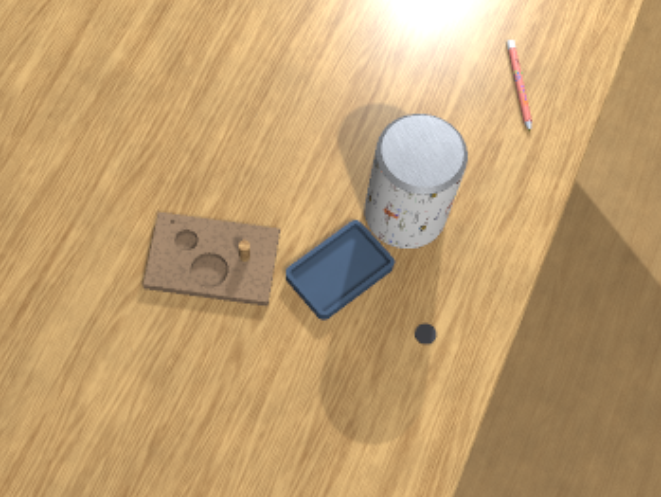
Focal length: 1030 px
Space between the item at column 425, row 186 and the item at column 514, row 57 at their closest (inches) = 4.3
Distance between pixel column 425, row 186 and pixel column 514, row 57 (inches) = 9.7
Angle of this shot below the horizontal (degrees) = 65
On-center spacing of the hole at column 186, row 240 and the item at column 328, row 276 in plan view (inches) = 5.4
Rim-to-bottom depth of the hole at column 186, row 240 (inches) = 0.3
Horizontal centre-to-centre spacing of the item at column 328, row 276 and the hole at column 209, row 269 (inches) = 4.5
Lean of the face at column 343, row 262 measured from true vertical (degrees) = 90
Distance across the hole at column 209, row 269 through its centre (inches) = 1.3
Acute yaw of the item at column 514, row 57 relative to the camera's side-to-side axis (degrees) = 83
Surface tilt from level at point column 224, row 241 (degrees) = 0
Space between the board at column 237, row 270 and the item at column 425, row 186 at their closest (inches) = 3.1
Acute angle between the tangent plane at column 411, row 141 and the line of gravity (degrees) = 90
